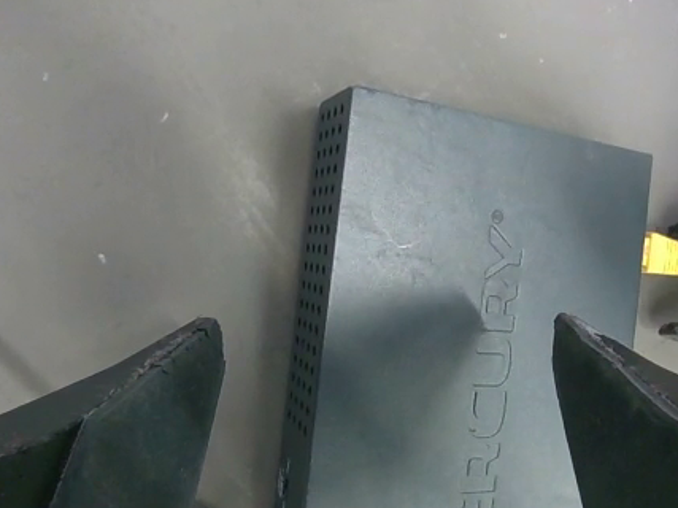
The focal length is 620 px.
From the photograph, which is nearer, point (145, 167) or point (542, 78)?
point (145, 167)

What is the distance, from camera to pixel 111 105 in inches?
6.25

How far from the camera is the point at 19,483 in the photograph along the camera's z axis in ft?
0.237

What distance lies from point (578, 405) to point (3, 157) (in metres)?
0.142

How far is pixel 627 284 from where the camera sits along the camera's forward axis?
18.2cm

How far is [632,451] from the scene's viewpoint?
0.315 ft

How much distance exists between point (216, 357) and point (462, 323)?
0.063 m

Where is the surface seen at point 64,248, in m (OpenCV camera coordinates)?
(-0.067, -0.001, 0.156)

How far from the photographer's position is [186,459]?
126 mm

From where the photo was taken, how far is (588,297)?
0.177m

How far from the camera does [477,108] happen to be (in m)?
0.192

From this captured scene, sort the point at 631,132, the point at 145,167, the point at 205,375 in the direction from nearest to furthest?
the point at 205,375 → the point at 145,167 → the point at 631,132

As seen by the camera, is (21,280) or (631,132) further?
(631,132)

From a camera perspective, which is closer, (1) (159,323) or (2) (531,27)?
(1) (159,323)

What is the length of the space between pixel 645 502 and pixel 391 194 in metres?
0.089

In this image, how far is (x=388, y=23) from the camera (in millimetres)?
181

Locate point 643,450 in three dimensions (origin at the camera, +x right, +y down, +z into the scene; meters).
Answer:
(0.047, 0.030, 0.092)

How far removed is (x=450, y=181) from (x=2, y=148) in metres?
0.109

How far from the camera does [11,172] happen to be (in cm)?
15.2

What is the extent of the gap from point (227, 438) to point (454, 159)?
0.097m

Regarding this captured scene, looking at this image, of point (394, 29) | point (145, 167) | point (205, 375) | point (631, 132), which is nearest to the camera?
point (205, 375)

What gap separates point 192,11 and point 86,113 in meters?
0.038

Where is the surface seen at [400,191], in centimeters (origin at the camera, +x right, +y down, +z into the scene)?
(1.6, -1.6, 15.5)
